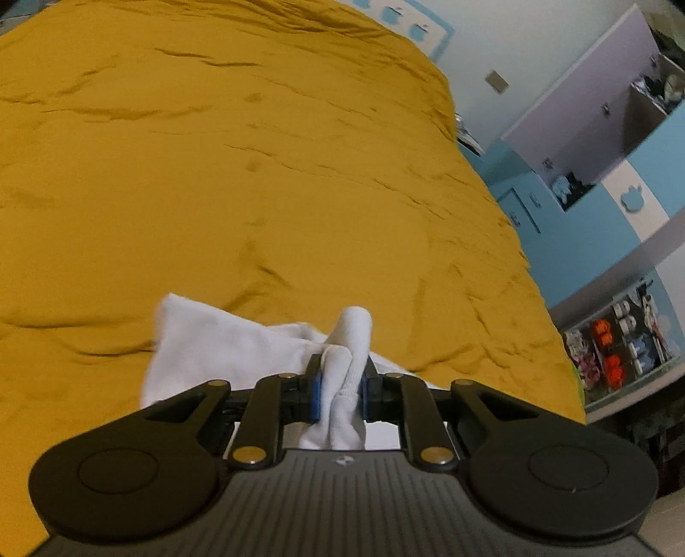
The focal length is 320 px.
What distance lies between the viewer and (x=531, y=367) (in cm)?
47.5

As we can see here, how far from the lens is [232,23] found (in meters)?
0.730

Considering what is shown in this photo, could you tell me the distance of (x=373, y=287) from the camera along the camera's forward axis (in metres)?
0.378

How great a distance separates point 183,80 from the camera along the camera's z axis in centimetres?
41.6

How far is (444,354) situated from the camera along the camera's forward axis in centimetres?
37.3

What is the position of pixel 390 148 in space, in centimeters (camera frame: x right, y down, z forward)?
(10.9, -31.3, 66.2)

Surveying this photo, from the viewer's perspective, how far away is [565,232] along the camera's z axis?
1.462 m

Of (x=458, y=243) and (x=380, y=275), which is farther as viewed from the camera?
(x=458, y=243)

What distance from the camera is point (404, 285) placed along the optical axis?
0.410m

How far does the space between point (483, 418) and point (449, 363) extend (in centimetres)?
32.4

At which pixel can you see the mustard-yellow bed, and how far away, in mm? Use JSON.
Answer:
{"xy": [257, 172], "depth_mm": 382}

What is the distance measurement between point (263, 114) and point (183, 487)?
0.549 m

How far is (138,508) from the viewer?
4.1cm

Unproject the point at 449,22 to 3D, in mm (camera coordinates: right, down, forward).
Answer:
(599, -1486, 1248)

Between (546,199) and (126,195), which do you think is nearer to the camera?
(126,195)

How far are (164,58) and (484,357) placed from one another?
0.774 m

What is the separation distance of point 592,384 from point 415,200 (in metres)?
1.751

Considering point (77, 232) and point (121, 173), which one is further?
point (121, 173)
